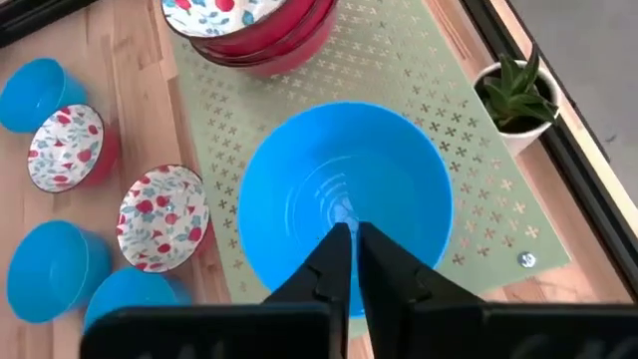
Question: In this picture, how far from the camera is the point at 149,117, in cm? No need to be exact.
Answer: 47 cm.

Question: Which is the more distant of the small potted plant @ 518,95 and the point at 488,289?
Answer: The small potted plant @ 518,95.

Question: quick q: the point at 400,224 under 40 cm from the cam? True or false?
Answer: True.

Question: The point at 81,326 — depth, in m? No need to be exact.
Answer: 0.41 m.

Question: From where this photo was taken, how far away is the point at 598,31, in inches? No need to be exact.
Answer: 46 in.

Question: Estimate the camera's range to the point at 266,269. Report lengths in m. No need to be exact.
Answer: 0.18 m.

